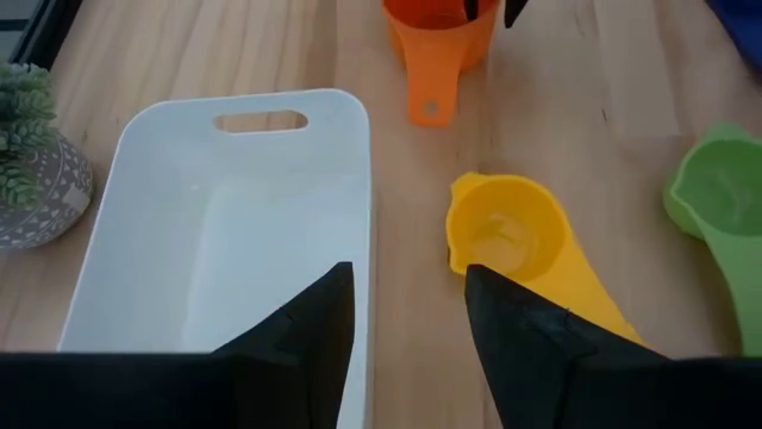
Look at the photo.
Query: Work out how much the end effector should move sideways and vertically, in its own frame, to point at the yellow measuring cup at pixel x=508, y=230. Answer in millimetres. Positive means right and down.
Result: [65, 30]
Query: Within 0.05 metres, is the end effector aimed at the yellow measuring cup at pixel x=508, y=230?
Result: No
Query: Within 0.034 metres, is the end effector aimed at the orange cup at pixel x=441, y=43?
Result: No
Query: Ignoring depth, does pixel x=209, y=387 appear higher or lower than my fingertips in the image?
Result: Lower
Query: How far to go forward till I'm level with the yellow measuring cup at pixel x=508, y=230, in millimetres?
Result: 119
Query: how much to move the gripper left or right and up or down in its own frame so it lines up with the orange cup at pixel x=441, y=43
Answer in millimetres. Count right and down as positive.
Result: [25, -76]
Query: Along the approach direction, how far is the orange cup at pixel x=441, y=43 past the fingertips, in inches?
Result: 6.6
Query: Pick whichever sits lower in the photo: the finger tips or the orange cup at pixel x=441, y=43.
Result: The finger tips
